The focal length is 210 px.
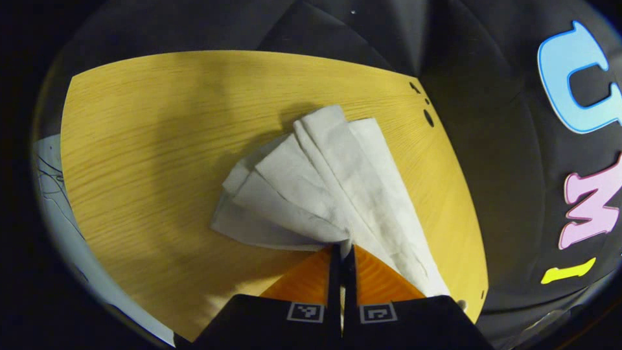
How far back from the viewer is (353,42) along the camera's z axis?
0.49 m

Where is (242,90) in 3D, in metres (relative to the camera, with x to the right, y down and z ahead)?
(-0.052, -0.068, 0.135)

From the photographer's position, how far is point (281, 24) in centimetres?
41.4

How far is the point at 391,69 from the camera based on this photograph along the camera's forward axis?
0.55 meters

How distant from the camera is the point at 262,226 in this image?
0.12 metres

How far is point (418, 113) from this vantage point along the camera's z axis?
403mm

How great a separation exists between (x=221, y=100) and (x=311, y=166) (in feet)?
0.27

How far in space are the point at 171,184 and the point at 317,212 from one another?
91mm

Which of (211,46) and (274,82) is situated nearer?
(274,82)

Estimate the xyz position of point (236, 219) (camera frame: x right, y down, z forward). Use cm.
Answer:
(-4.2, 2.8, 10.9)

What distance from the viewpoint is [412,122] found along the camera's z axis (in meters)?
0.35

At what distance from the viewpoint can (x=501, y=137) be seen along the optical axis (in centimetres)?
38.3

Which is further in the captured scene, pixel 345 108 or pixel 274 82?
pixel 345 108

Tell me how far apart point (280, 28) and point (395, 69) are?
0.39m

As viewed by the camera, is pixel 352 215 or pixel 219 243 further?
pixel 352 215

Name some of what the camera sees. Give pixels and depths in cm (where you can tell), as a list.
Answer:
- wooden table (144, 148)
- white trousers (325, 180): 15.0 cm

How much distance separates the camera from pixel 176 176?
9.7cm

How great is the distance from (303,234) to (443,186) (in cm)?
36.6
